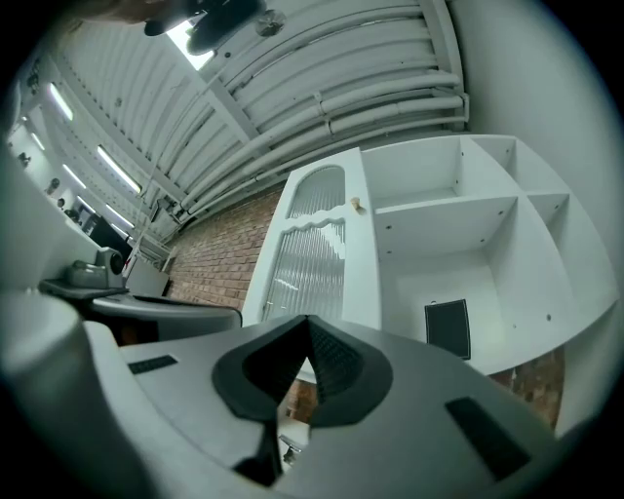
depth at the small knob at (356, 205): 31 centimetres
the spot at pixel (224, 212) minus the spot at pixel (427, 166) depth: 125 centimetres
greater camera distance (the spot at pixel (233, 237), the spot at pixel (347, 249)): the spot at pixel (233, 237)
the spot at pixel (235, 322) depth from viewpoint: 10 centimetres
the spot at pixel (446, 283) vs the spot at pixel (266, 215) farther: the spot at pixel (266, 215)
